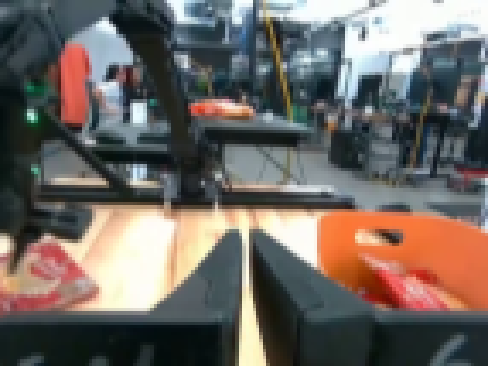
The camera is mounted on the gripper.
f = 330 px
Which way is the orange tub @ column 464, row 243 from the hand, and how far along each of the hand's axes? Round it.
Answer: 26 cm to the right, 13 cm down, 22 cm forward
